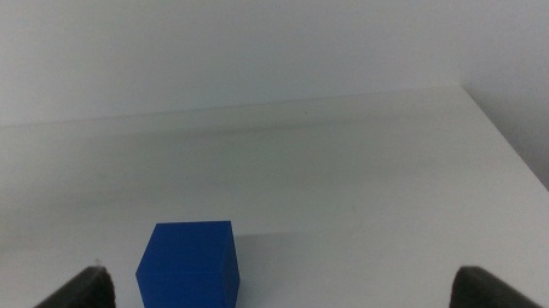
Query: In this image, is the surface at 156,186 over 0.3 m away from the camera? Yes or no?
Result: Yes
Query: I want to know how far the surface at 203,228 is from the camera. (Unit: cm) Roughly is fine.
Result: 34 cm, roughly.
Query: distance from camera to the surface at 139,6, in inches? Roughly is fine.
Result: 23 in, roughly.
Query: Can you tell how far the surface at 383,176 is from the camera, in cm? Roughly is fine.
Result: It's roughly 48 cm from the lens.
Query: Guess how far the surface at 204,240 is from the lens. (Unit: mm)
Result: About 328 mm.
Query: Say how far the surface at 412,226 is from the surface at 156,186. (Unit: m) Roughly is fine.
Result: Approximately 0.23 m.
